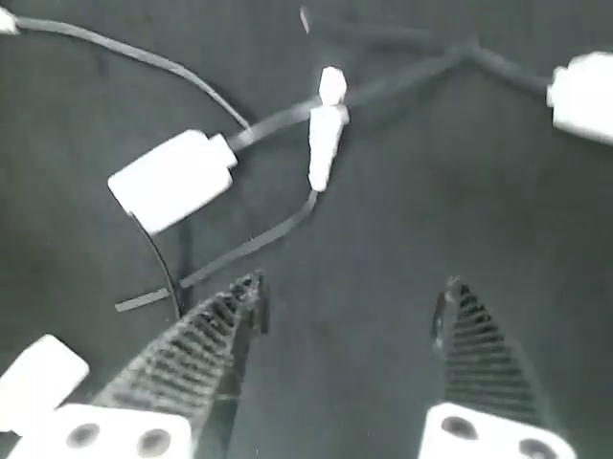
Input: From this vantage point, how far off is point (600,322) (cm)? Digits only.
Output: 23.4
Input: Would point (276,162) be farther from the viewpoint than point (493,406)? True or false?
Output: True
Input: For this image, is point (56,43) less than 10 cm away from the camera? True or false?
Output: False
Input: Depth estimate for point (237,435), please. Answer in cm. Digits only.
Output: 24.9
Input: What's the depth to point (235,22) (cm)? Digits only.
Output: 20.7
Input: How far does the camera sit from point (359,158) (cm)? Digits only.
Output: 21.8
